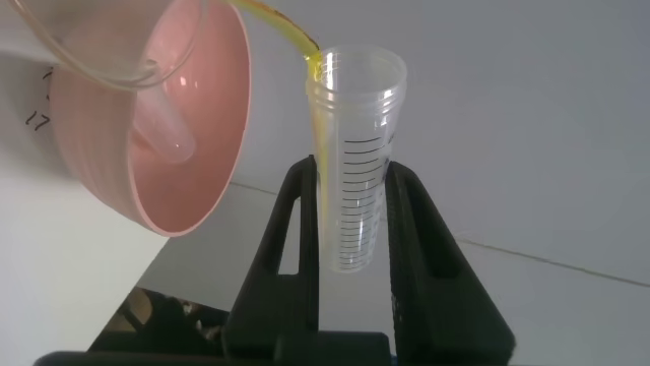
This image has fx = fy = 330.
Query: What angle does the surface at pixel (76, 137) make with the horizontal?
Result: approximately 71°
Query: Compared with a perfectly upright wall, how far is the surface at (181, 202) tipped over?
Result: approximately 19°
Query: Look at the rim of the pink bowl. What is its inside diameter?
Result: approximately 0.136 m
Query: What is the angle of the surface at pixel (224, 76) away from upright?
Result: approximately 24°
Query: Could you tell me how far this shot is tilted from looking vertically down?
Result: approximately 87°
